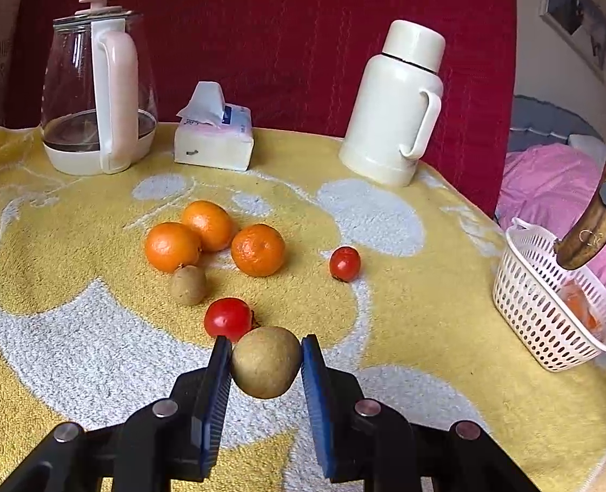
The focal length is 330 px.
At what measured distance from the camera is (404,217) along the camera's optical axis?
1.301 ft

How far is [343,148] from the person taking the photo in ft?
1.687

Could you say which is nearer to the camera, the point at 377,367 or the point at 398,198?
the point at 377,367

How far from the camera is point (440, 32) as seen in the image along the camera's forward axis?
913 mm

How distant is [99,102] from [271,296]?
25.7cm

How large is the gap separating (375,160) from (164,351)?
397mm

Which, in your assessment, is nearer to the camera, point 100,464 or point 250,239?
point 100,464

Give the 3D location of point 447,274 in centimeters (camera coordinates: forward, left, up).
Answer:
(32.9, -15.4, -2.9)

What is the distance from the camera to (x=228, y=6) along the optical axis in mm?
725

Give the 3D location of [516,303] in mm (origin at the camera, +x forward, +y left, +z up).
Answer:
(261, -202, -50)

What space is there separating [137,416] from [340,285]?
21.7 centimetres

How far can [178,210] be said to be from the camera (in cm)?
28.9

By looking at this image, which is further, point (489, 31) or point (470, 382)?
point (489, 31)

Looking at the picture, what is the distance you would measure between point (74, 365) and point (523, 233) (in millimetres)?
430

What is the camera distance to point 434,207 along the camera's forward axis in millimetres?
457

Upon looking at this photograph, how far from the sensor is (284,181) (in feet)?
1.298

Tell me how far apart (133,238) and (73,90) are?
0.654ft

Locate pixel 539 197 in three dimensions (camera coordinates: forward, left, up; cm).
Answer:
(116.1, -103.1, 21.7)

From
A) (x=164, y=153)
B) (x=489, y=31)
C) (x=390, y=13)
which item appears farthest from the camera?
(x=489, y=31)

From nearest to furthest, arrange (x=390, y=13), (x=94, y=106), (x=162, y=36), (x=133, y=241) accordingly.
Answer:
(x=133, y=241) → (x=94, y=106) → (x=162, y=36) → (x=390, y=13)

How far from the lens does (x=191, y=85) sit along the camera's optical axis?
0.793 m

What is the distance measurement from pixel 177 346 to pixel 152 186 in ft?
0.650

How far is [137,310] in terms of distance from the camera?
7.86 inches
